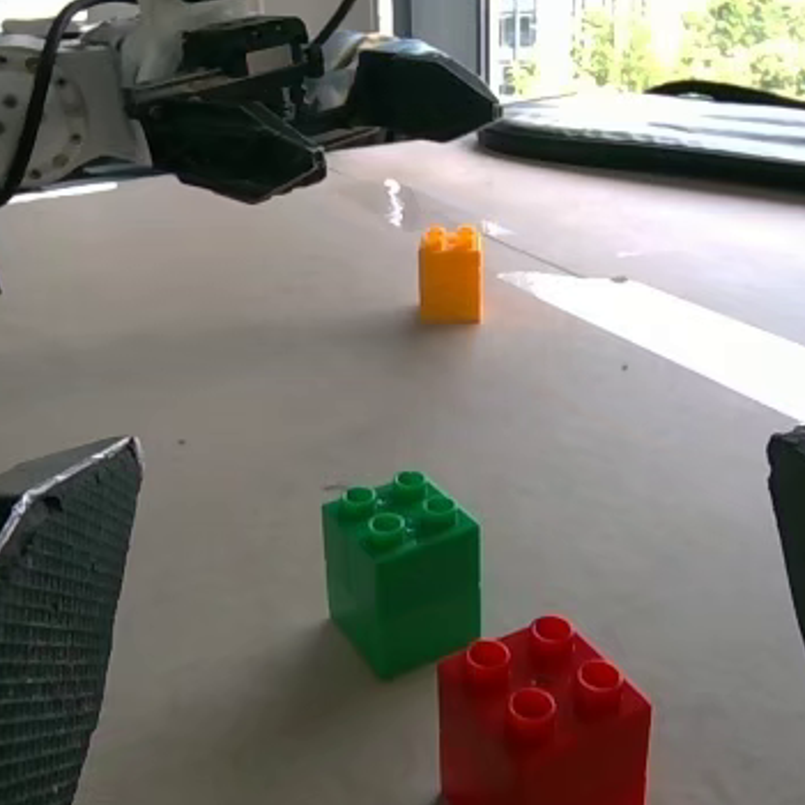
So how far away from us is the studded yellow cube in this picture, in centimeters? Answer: About 44.3 cm
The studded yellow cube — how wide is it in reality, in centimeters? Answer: About 3.0 cm
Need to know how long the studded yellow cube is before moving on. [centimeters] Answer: About 4.6 cm
